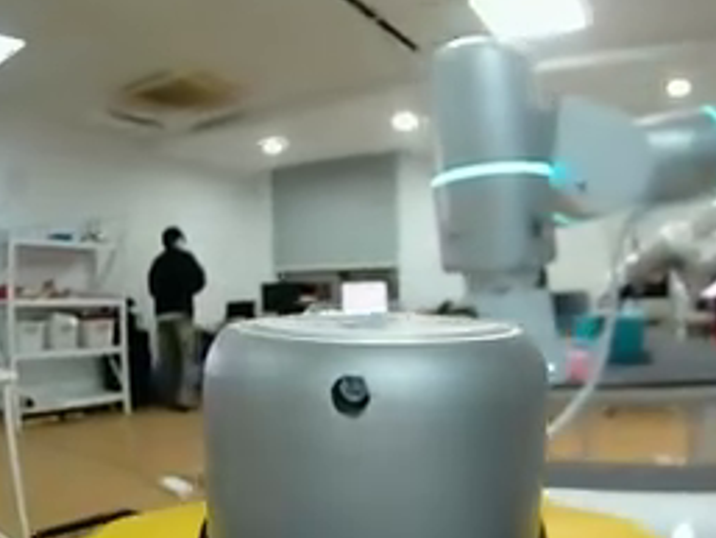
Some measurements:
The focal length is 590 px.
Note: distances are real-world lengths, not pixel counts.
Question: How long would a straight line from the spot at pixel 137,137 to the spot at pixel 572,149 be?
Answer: Measured in 3D, the distance from the spot at pixel 137,137 to the spot at pixel 572,149 is 5.61 m.

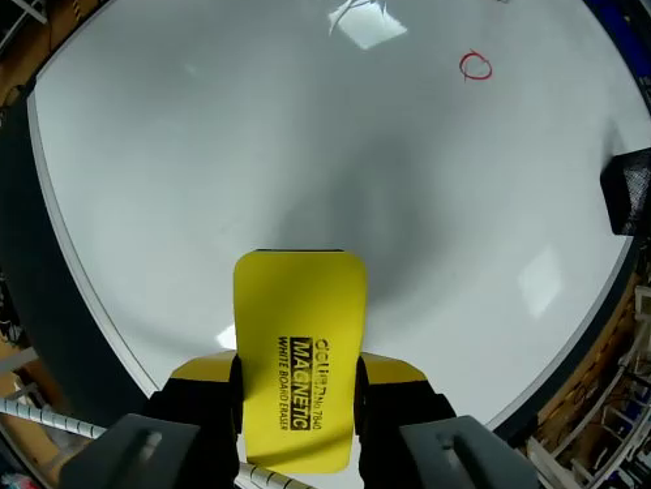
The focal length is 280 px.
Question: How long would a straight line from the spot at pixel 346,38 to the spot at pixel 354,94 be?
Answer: Measured in 3D, the distance from the spot at pixel 346,38 to the spot at pixel 354,94 is 0.05 m.

